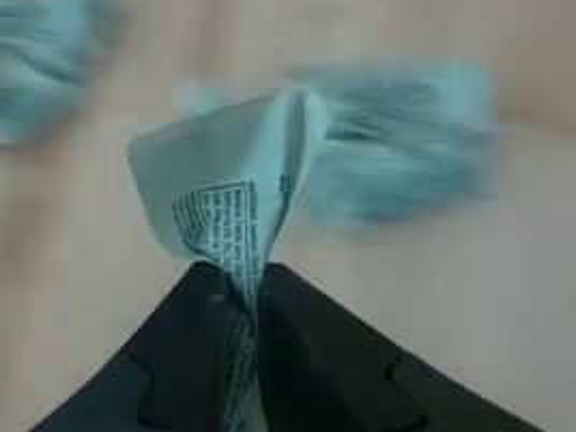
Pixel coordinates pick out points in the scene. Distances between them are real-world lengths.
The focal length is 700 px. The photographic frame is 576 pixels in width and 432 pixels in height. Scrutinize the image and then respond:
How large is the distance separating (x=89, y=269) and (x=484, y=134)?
0.133m

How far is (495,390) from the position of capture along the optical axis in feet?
0.702

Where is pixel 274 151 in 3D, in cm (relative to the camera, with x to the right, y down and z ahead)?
(-0.2, -1.0, 10.5)

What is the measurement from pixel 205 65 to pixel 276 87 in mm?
26

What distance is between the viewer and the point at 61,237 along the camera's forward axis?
223 millimetres

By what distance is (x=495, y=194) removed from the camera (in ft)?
0.741

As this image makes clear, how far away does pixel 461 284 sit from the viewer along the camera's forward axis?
0.220 metres

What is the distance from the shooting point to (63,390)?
213 mm

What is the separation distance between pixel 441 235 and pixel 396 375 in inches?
6.07

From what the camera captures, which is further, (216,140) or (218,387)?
(216,140)

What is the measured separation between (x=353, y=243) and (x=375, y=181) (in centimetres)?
2.1

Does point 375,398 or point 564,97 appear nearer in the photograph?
point 375,398

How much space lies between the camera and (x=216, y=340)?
0.080m

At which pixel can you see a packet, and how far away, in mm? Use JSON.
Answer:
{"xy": [235, 185], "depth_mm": 105}

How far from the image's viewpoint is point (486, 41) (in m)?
0.236

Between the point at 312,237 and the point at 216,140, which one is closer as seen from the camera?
the point at 216,140

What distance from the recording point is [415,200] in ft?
0.718

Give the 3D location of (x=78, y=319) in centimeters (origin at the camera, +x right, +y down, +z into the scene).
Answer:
(-6.7, 3.3, 21.7)
